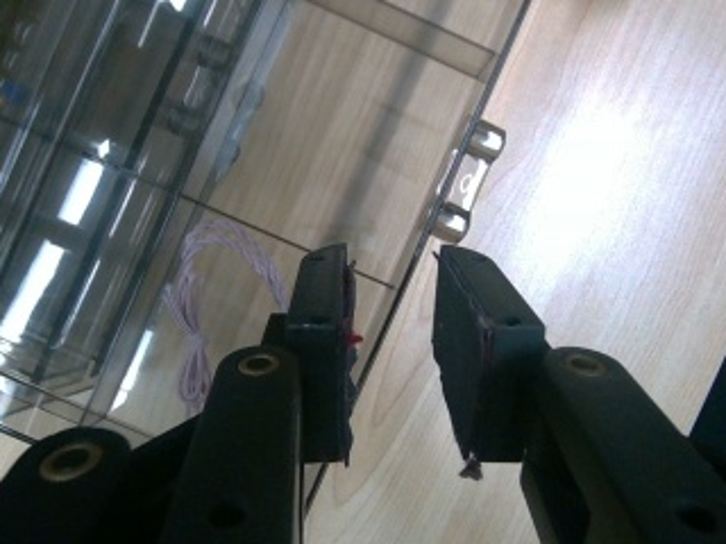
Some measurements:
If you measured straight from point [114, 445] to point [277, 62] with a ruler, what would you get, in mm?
Estimated: 198mm.
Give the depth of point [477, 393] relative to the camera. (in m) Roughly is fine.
About 0.08m from the camera.
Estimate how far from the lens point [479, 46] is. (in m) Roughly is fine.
The depth is 0.22m.
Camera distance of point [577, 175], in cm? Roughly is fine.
The depth is 22cm.
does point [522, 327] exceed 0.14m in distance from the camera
nope
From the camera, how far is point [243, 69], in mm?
210mm.
